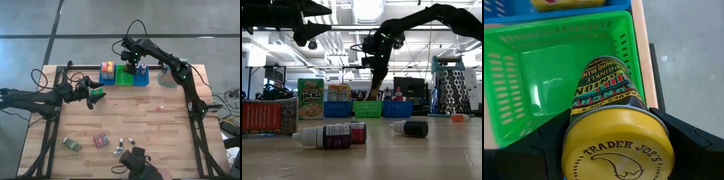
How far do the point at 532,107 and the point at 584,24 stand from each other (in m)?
0.124

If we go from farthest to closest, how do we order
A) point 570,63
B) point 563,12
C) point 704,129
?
point 704,129, point 570,63, point 563,12

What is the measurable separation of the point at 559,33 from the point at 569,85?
0.068m

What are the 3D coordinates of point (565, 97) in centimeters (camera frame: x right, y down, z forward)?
(-5.1, 0.9, 21.3)

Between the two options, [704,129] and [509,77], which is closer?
[509,77]

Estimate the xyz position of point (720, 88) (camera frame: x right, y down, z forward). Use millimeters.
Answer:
(817, -9, 1161)

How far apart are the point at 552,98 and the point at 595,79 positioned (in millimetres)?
122

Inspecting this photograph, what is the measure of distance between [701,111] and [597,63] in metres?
1.240

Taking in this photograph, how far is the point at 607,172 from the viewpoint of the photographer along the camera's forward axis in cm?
6.8

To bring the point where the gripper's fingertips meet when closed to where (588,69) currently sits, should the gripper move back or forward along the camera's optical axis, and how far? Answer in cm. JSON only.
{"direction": "forward", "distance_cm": 1.8}

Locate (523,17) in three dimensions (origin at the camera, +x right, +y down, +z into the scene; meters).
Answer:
(-0.075, -0.068, 0.148)

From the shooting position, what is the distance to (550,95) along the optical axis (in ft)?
0.690

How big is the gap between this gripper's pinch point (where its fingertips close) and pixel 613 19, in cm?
10.4

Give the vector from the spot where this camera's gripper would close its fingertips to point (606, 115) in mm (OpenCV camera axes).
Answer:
(-6, -9, -47)

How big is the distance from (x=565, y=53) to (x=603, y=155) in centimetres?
17.0

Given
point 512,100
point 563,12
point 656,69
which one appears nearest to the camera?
point 563,12

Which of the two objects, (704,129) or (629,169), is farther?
(704,129)

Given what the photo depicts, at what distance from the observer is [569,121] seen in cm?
8.7

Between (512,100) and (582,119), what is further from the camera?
(512,100)

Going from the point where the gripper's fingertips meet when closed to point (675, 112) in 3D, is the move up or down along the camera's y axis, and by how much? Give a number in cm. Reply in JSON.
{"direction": "down", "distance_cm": 13.7}

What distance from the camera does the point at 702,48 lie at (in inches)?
44.02

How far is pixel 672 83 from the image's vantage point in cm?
110.6

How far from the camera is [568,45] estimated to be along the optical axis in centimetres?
20.8

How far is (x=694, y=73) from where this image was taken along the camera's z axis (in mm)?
1123

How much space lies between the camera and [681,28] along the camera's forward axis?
1084 mm

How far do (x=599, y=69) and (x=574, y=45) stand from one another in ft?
0.339

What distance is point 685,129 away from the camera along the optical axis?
0.243 feet
